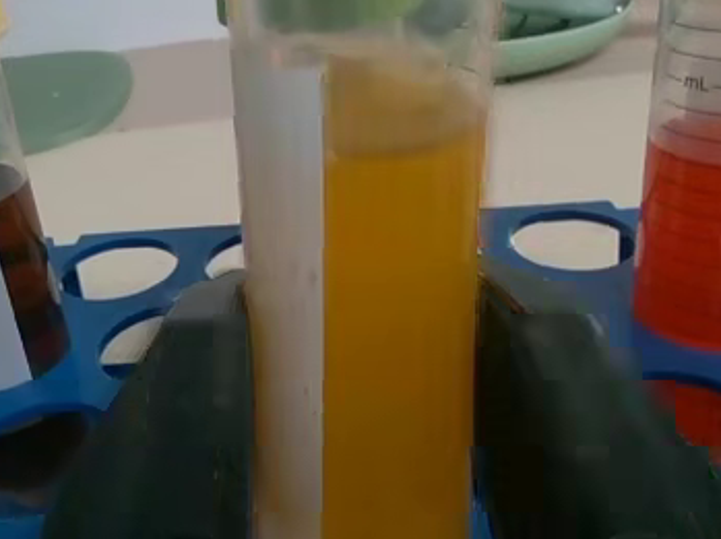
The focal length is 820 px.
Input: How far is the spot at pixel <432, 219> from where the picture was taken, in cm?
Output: 7.9 cm
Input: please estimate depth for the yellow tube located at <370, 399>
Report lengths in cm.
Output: 8.3 cm
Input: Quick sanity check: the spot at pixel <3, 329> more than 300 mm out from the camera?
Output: no
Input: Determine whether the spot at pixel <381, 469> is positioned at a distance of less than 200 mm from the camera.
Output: yes
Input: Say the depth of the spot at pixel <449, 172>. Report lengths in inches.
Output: 3.1 in
